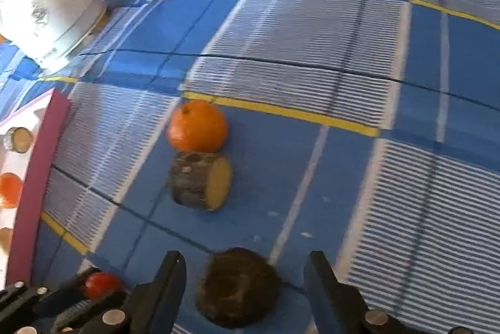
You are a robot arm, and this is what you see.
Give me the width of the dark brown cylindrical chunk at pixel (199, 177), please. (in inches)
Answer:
approximately 1.6 in
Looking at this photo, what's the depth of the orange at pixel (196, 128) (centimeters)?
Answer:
approximately 20.1 cm
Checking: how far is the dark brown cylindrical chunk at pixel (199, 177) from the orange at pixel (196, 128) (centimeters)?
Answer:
approximately 3.9 cm
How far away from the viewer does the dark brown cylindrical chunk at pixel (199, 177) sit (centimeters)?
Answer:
approximately 18.0 cm
